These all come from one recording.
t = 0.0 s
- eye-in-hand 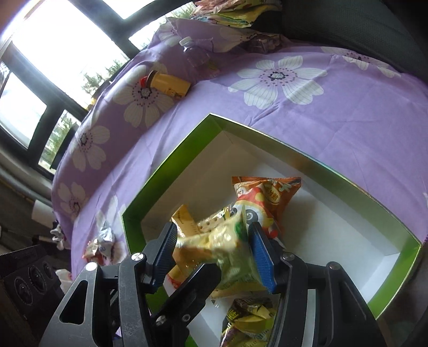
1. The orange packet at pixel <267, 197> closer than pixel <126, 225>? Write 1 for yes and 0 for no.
1
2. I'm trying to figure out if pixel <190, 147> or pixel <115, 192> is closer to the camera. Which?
Pixel <190, 147>
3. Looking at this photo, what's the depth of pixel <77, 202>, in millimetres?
About 561 millimetres
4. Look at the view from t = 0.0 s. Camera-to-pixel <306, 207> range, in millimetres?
About 157 millimetres
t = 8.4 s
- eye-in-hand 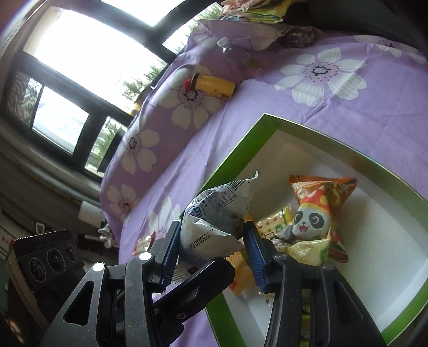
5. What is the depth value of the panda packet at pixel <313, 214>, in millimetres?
About 118 millimetres
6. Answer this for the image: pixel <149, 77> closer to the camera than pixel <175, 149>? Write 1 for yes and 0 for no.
0
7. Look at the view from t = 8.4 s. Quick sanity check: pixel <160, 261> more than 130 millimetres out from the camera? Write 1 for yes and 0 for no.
0
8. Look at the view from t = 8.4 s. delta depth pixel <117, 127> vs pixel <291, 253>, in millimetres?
About 1045 millimetres
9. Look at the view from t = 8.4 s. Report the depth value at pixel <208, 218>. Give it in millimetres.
About 101 millimetres
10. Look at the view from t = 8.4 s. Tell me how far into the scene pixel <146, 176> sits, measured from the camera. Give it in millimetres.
About 644 millimetres
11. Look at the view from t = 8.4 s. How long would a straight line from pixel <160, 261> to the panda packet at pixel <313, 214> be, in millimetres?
About 120 millimetres
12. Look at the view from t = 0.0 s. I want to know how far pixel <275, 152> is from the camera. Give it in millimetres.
About 154 millimetres
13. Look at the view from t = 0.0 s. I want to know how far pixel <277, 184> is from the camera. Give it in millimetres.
About 146 millimetres
